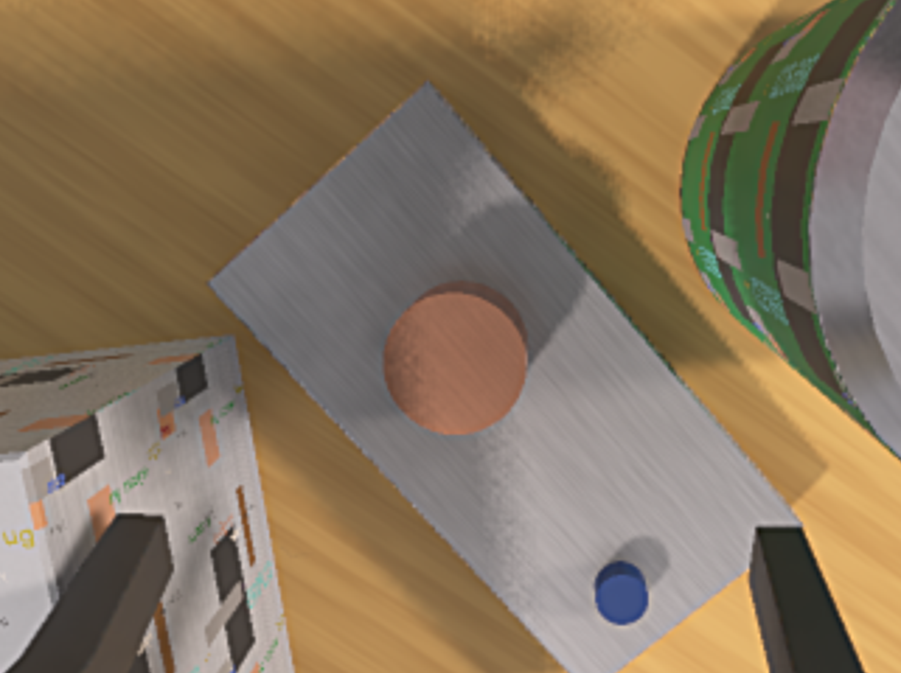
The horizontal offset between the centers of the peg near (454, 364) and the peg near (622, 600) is 2 inches.
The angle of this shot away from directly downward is 10 deg.
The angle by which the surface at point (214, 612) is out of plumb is 0 deg.
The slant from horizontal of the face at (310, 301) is 0 deg.
